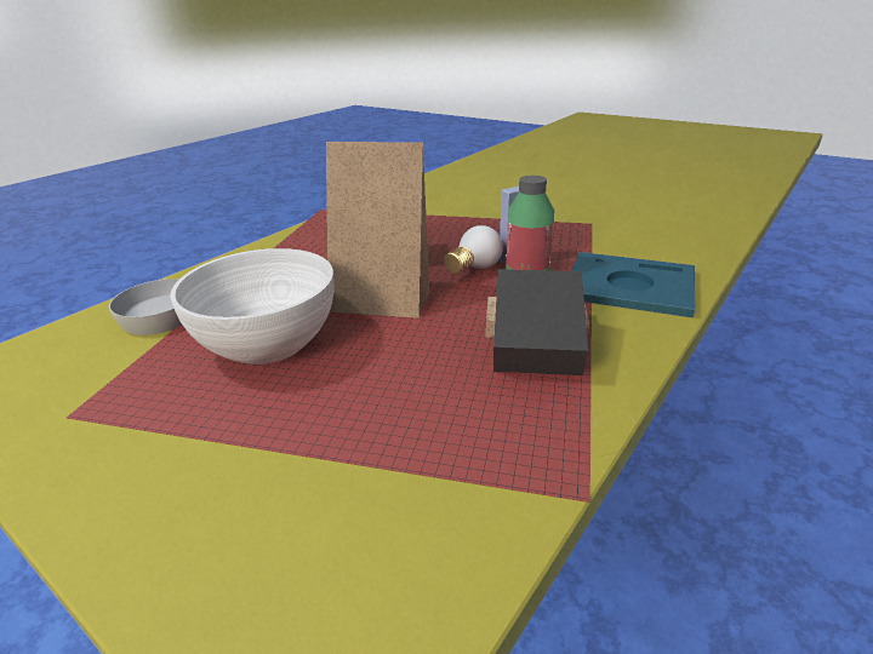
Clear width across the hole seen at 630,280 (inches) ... 2.0
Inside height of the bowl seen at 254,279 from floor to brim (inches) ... 2.7
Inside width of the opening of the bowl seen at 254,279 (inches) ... 5.4
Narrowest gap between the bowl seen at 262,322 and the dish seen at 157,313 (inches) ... 1.6
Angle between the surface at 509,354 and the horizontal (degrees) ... 72
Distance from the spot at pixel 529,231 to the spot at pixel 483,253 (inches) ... 2.5
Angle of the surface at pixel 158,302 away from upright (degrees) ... 88
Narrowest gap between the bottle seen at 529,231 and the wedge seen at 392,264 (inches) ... 3.9
